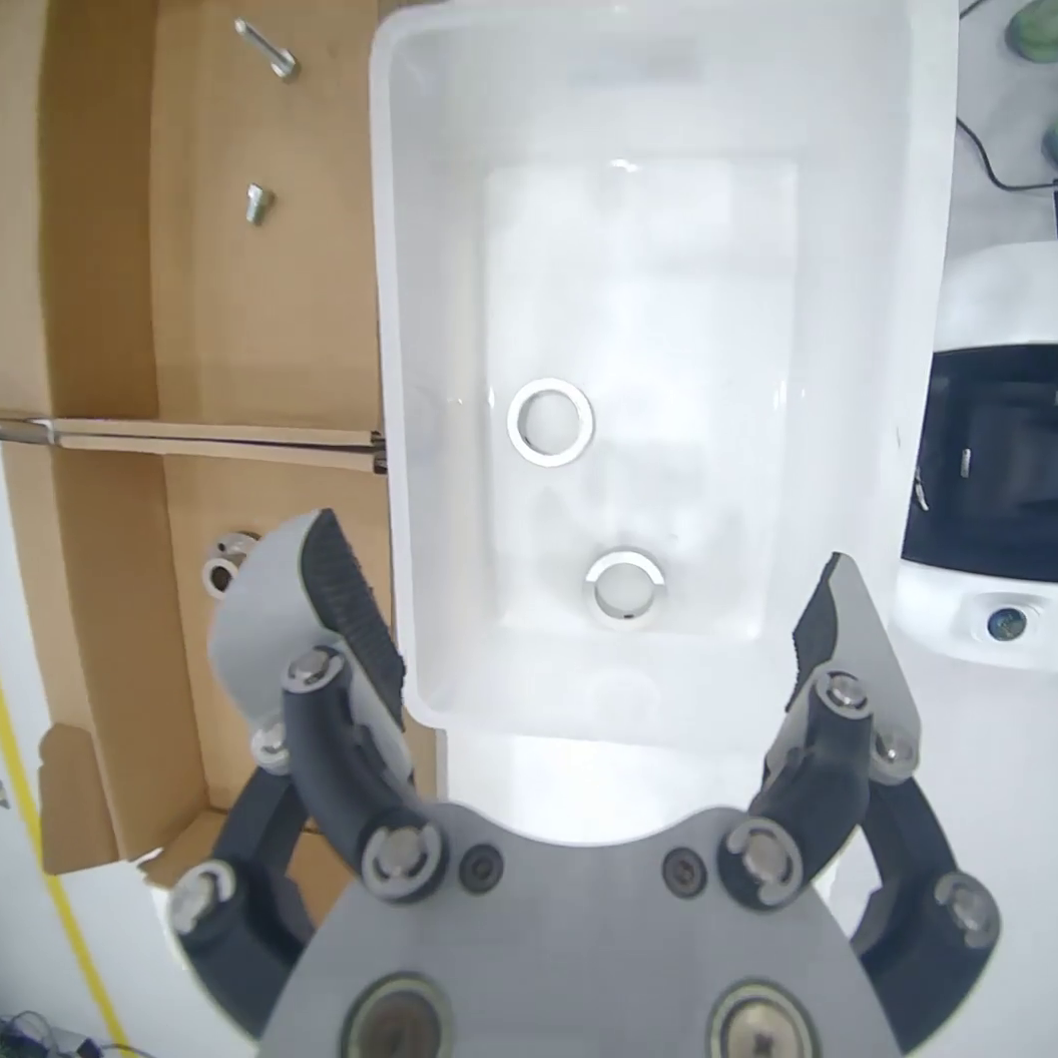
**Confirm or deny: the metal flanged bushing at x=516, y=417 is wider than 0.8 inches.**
Yes

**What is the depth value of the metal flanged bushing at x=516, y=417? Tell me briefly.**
10.9 inches.

